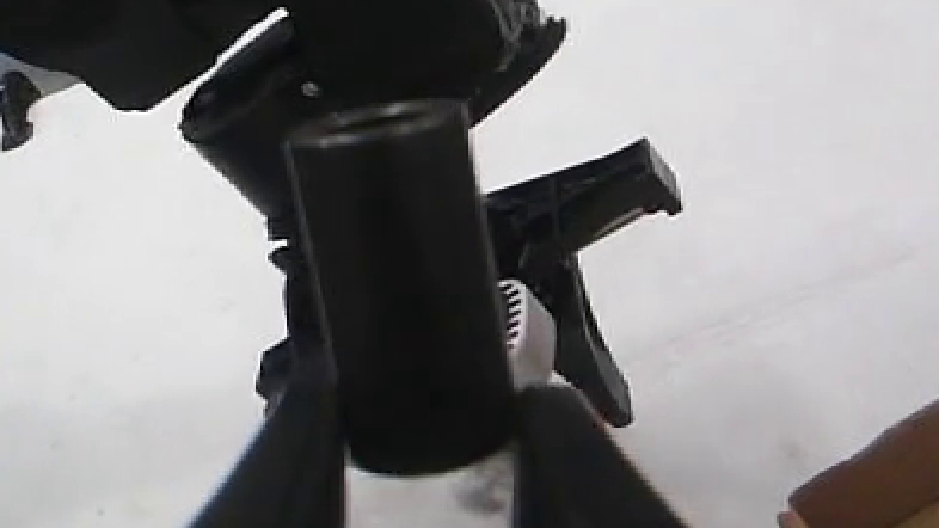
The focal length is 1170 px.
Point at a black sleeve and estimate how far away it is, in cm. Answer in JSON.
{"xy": [395, 256], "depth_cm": 10.9}
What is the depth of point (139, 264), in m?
0.63
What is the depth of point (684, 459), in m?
0.44
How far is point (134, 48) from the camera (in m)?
0.33
